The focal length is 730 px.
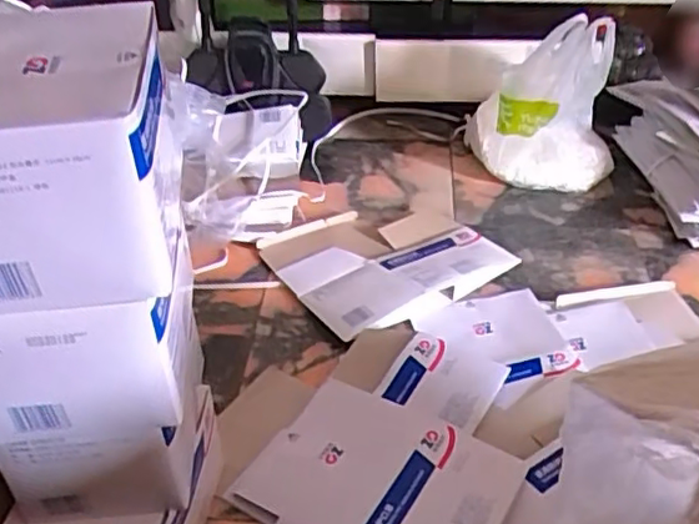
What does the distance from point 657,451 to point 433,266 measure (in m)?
0.94

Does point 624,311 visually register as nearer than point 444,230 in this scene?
Yes

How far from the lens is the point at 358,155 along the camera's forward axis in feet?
5.96

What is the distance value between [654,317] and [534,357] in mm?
272

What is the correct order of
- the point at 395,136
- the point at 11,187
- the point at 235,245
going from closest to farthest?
the point at 11,187
the point at 235,245
the point at 395,136

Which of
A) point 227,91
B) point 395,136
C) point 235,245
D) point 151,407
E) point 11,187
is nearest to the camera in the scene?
point 11,187

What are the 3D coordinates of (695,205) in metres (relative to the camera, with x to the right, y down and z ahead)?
(0.719, -0.118, 1.498)

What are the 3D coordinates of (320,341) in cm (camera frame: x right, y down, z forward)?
(-5.3, 14.4, 132.0)

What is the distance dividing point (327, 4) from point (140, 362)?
1295 mm

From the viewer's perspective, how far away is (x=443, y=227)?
5.098 feet

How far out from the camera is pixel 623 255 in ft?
4.98

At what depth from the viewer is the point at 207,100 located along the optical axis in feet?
5.53

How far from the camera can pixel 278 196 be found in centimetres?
153.6

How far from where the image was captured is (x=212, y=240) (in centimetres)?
149.2

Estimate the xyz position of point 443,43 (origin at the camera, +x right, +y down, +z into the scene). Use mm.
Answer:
(224, -518, 1727)

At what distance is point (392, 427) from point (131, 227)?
0.64 m

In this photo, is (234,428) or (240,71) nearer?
(234,428)

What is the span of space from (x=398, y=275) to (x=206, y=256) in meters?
0.39

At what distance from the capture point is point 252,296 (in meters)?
1.43

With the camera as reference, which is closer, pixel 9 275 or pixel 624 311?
pixel 9 275

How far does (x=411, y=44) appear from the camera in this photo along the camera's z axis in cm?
173.7

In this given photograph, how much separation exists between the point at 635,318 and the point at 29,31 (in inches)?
43.15

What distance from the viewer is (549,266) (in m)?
1.49
